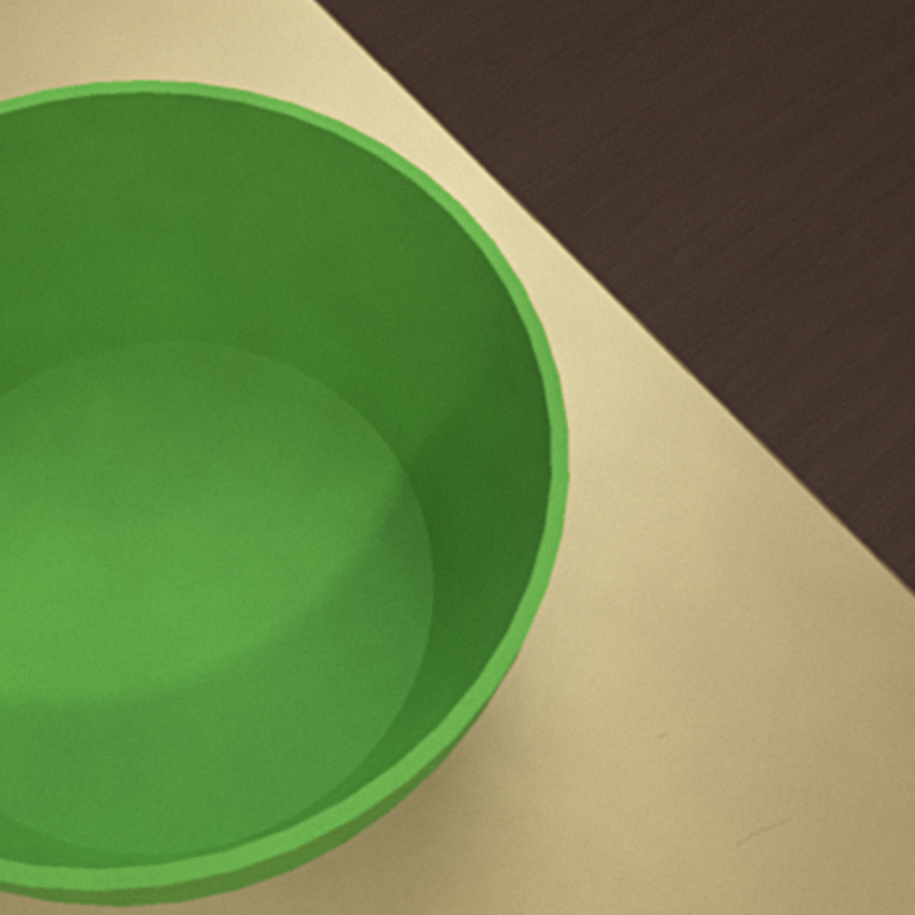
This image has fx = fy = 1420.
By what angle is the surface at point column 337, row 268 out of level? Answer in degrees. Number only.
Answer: 78
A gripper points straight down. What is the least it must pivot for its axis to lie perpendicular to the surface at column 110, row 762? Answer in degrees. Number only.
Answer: 0
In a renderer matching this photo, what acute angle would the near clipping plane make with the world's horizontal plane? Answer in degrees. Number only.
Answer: 26
